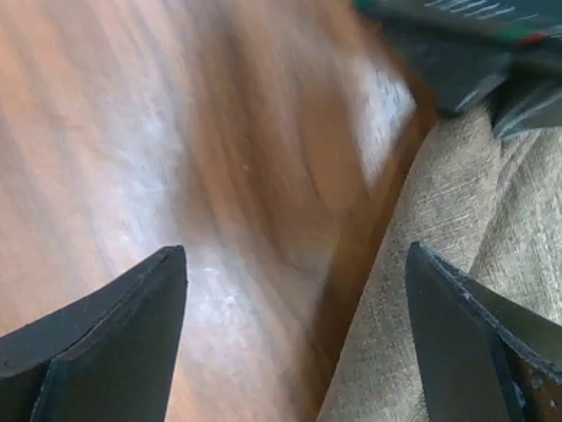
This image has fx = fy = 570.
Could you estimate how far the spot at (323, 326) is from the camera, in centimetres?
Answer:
20.0 cm
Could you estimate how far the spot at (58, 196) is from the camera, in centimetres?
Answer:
18.8 cm
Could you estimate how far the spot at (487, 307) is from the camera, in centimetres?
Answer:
10.0 cm
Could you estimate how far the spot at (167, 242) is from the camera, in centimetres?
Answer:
19.2 cm
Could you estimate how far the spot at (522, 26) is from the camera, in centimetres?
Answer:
8.0 cm
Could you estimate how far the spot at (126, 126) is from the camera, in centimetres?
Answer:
18.0 cm
